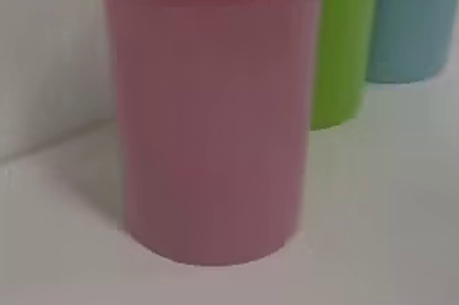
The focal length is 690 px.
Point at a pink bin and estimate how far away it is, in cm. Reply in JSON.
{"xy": [213, 63], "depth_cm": 45.2}
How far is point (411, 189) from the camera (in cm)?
61.5
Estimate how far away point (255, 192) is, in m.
0.514
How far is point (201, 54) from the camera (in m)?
0.449
